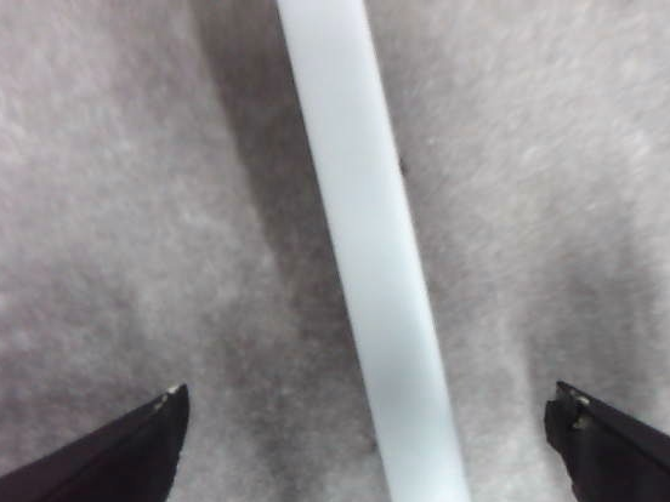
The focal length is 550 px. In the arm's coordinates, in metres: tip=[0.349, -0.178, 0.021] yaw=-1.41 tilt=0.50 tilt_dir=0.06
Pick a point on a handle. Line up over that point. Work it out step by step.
Handle: pixel (380, 315)
Going straight down, the gripper lands at: (370, 403)
Gap right in the image: about 0.002 m
Gap up in the image: about 0.020 m
Image right, in the arm's axes = (cos(yaw), sin(yaw)) = (cos(-1.41), sin(-1.41)) = (0.160, -0.987)
Image up, in the arm's axes = (-sin(yaw), cos(yaw)) = (0.987, 0.160)
Move = gap right * image right + gap up * image up = 0.002 * (0.160, -0.987) + 0.020 * (0.987, 0.160) = (0.020, 0.001) m
Target = tip + move = (0.349, -0.178) + (0.020, 0.001) = (0.369, -0.177) m
Distance to move = sqrt(0.020^2 + 0.001^2) = 0.02002 m
Already lined up (within 0.02 m)? 0.02002 >= 0.02, so no
